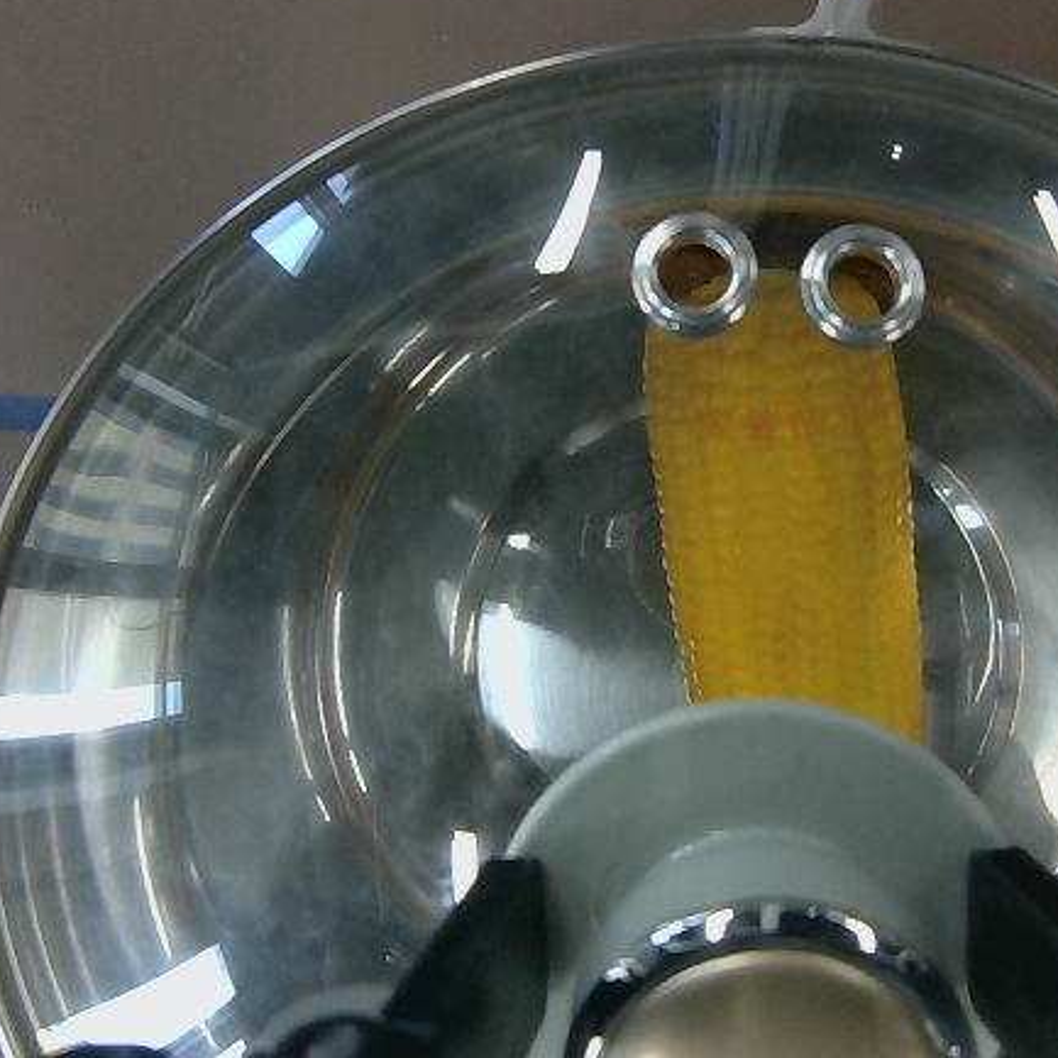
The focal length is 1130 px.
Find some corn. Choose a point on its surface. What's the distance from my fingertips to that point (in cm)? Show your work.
Where the fingertips would meet: at (755, 888), depth ≈ 16.0 cm
Corn: at (775, 423), depth ≈ 20.6 cm
Forward = object depth − fingertip depth = 20.6 − 16.0 = 4.6 cm
Right of the fingertips ≈ 0.7 cm
Down from the fingertips ≈ -6.7 cm
Distance = √(forward² + right² + down²) = √(4.6² + 0.7² + (-6.7)²) = 8.2 cm
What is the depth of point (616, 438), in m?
0.260
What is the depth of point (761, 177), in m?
0.186
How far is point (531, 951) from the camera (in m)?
0.134
